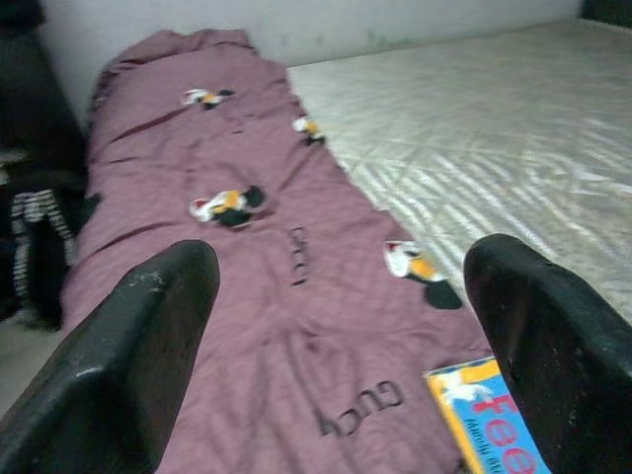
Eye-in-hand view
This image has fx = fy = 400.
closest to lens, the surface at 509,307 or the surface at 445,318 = the surface at 509,307
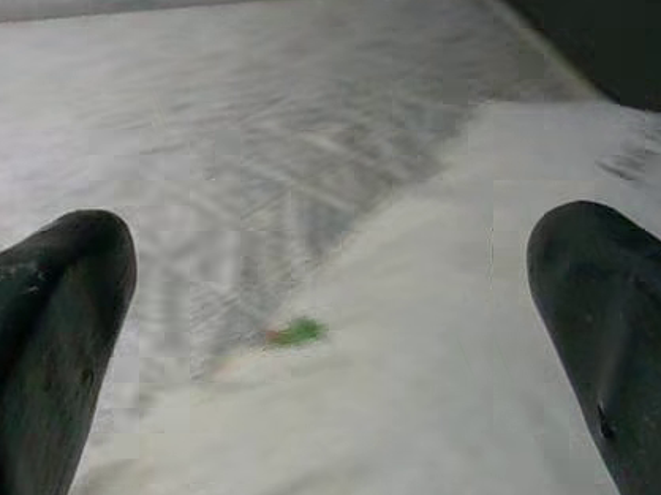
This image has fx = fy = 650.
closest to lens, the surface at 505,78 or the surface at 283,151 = the surface at 283,151
